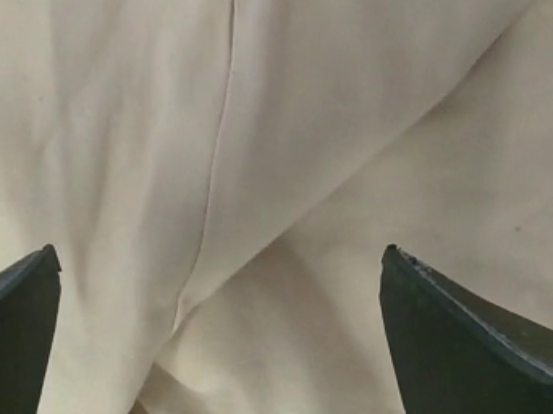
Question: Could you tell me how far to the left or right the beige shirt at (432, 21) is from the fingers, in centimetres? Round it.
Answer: 6 cm right.

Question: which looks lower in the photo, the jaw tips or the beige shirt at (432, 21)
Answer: The jaw tips.

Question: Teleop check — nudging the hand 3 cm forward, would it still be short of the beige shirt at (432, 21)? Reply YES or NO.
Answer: YES.

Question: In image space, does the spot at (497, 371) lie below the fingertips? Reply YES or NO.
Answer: YES.

